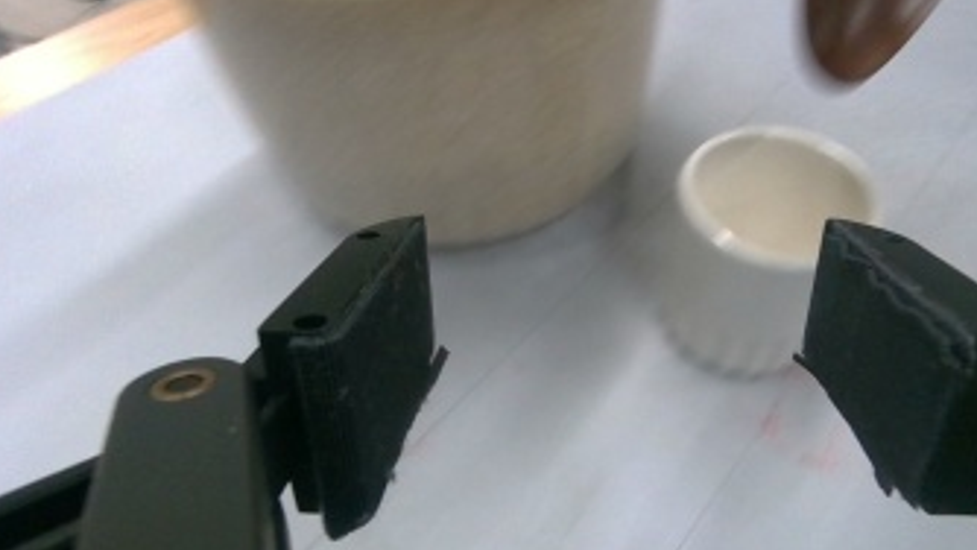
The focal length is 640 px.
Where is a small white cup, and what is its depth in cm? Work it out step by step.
Location: (770, 179)
Endpoints: (683, 349), (816, 135)
Size in the image = √((816 − 683)² + (349 − 135)²) = 252 px
Real size ≈ 8.7 cm
Distance from the camera = focal length × real size / size in the image = 640 × 8.7 / 252 = 22.1 cm
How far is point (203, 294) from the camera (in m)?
0.261
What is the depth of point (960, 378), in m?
0.079
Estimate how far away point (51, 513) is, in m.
0.067
